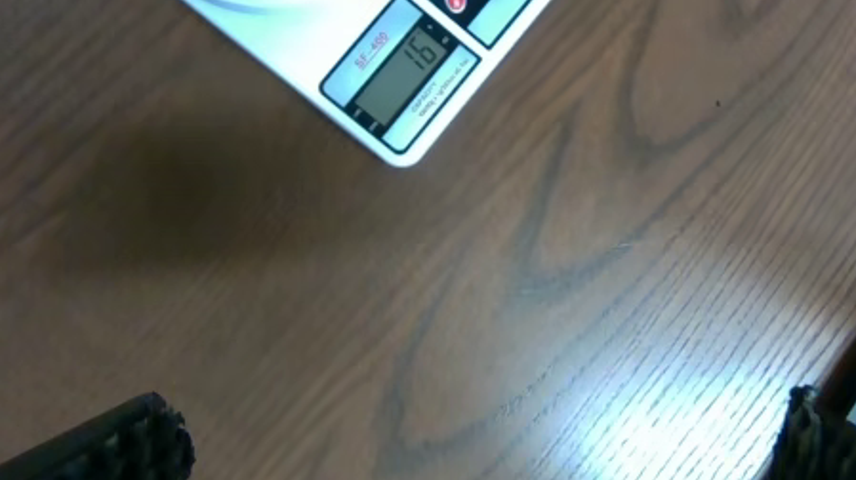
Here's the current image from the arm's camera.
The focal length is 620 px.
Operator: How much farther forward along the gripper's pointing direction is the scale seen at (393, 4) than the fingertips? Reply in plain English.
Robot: Around 11 inches to go.
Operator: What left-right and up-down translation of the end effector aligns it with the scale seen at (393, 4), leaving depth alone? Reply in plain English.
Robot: Jog 2 inches left and 1 inch up.
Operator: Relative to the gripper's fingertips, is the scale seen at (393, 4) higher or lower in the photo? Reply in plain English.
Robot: In the photo, the scale seen at (393, 4) appears higher than the gripper's fingertips.
